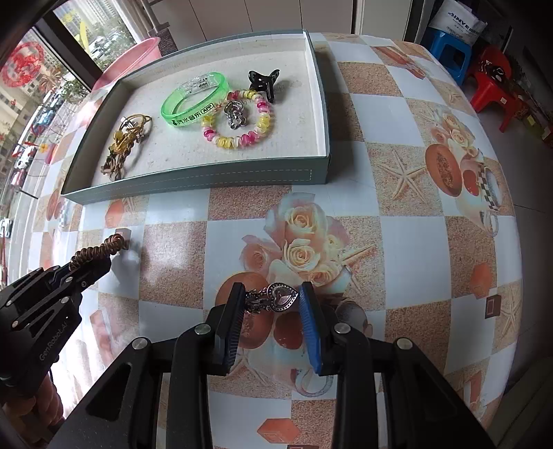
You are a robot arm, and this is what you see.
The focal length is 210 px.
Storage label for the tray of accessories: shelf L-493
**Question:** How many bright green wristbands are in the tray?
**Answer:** There is one bright green wristband in the tray.

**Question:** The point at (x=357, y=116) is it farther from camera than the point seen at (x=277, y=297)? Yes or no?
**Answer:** yes

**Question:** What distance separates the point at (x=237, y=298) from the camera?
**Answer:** 0.098 metres

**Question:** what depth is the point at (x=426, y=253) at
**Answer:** 0.127 metres

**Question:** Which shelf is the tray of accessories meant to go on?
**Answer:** Shelf L-493

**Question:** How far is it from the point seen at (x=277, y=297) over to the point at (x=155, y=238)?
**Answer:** 0.113 metres

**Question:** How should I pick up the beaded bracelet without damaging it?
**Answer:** Lift it gently by the beads and avoid pulling hard, so its string doesn't snap.

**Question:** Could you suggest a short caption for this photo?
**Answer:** Sorting trinkets on a floral tablecloth

